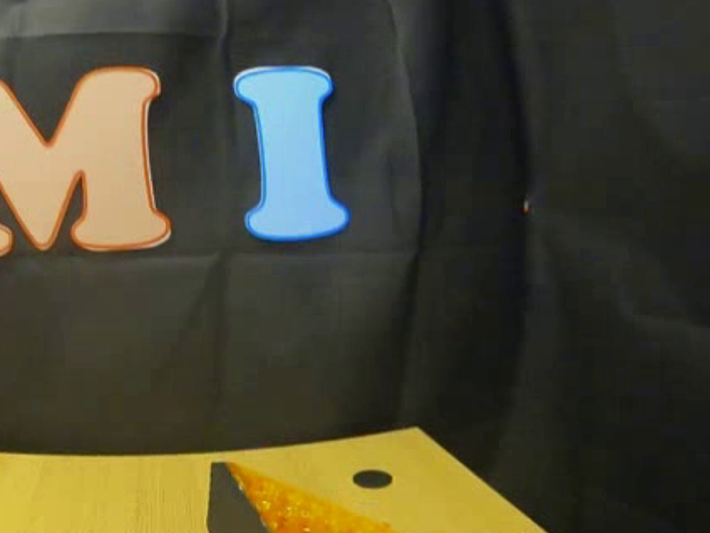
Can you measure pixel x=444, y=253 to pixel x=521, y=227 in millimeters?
about 215 mm

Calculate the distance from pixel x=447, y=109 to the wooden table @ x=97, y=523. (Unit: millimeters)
about 938 mm

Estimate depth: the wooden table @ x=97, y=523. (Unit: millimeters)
about 497 mm

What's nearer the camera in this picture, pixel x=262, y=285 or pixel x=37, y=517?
pixel x=37, y=517

